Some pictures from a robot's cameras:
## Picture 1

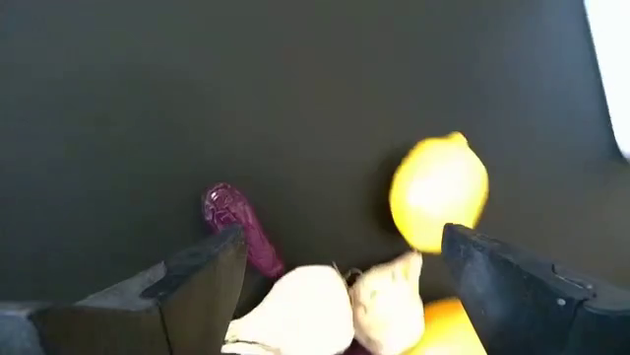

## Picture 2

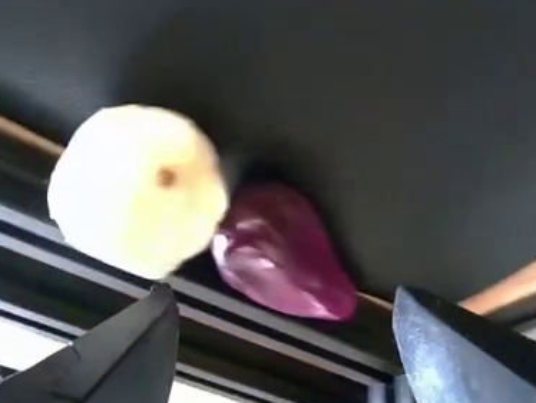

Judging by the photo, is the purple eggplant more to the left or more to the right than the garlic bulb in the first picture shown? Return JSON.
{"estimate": "left"}
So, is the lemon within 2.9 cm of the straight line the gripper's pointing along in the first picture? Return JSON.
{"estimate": false}
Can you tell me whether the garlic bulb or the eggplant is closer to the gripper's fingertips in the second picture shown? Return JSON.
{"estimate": "eggplant"}
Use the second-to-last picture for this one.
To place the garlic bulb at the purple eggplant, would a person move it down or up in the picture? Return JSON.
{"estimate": "up"}
